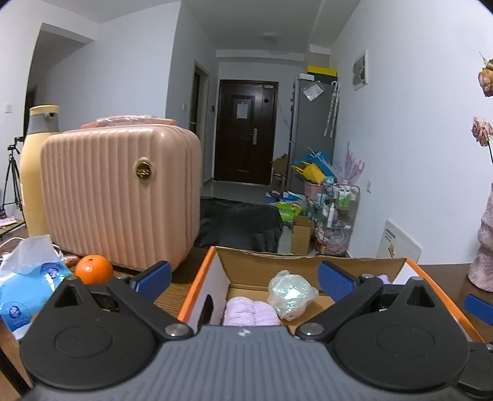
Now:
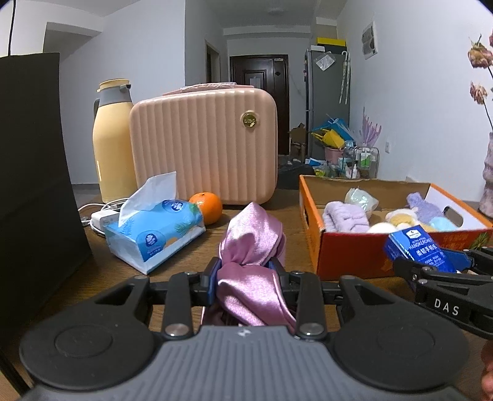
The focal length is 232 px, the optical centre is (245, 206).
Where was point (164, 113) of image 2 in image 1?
[65, 153]
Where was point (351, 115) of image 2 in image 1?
[335, 149]
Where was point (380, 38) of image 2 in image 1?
[371, 69]
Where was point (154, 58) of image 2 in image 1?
[139, 74]
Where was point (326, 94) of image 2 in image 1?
[311, 125]
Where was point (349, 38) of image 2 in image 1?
[341, 68]
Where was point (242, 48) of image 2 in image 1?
[233, 72]
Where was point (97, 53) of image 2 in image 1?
[87, 62]
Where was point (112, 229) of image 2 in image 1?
out of view
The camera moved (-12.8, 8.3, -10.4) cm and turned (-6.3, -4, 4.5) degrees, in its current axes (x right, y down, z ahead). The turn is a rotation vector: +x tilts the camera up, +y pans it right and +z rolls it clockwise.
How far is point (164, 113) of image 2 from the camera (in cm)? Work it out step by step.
In image 1: (65, 153)
Lens distortion: too large to triangulate
Depth ~ 40.2 cm
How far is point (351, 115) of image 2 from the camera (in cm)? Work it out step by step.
In image 1: (335, 149)
Lens distortion: too large to triangulate
Depth ~ 252.5 cm
